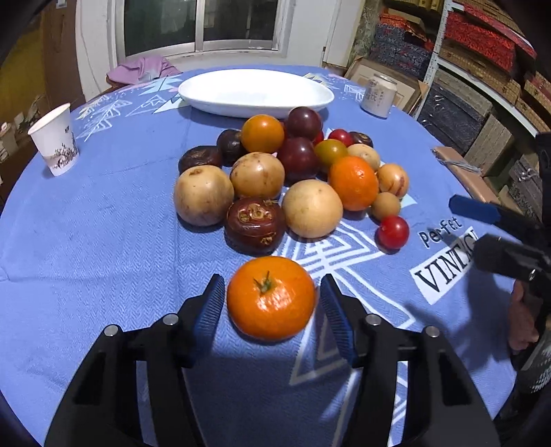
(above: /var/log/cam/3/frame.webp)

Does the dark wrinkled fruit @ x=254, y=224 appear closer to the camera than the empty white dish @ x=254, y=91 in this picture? Yes
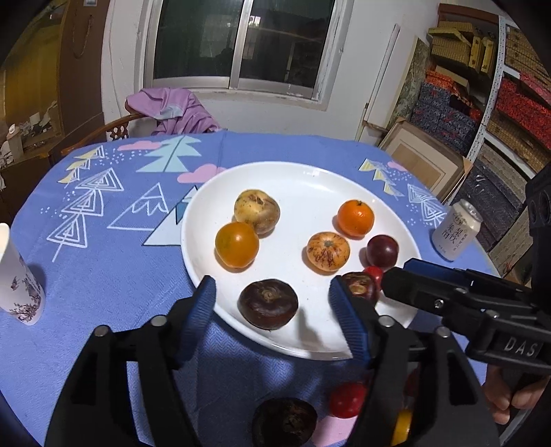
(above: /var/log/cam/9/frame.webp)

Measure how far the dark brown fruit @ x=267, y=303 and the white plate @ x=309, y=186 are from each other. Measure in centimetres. 20.0 centimetres
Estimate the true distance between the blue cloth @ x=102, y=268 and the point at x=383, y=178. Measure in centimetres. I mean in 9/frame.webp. 49.1 centimetres
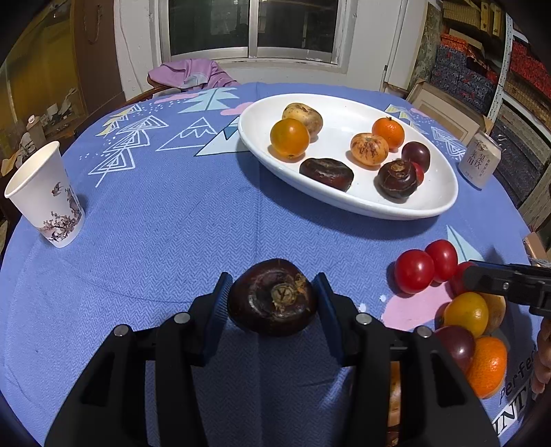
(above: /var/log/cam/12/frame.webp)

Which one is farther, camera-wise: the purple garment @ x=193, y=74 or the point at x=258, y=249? The purple garment @ x=193, y=74
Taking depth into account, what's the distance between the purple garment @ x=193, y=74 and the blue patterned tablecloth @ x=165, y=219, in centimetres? 92.1 centimetres
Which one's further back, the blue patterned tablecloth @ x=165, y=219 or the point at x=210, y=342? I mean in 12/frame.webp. The blue patterned tablecloth @ x=165, y=219
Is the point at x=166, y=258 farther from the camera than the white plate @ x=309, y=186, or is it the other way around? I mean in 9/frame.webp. The white plate @ x=309, y=186
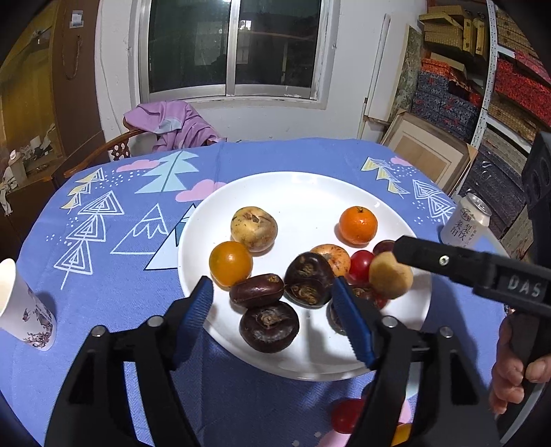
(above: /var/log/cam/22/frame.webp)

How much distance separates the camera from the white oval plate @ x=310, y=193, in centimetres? 28.6 centimetres
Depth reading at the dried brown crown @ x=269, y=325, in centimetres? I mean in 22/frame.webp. 13.5 centimetres
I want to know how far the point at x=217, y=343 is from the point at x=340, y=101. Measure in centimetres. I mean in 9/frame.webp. 143.7 centimetres
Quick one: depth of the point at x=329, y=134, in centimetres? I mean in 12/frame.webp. 24.6 centimetres
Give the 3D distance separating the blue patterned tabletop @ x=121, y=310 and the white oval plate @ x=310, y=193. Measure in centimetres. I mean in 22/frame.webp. 27.1 centimetres
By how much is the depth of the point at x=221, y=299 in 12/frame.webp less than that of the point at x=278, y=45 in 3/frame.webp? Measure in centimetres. 100.9 centimetres
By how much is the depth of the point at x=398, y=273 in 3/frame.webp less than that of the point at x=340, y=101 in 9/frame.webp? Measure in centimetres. 100.5 centimetres
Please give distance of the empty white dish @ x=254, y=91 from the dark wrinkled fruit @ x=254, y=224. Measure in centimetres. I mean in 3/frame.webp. 32.2 centimetres
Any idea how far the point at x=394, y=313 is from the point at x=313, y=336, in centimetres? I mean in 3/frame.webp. 6.1 centimetres
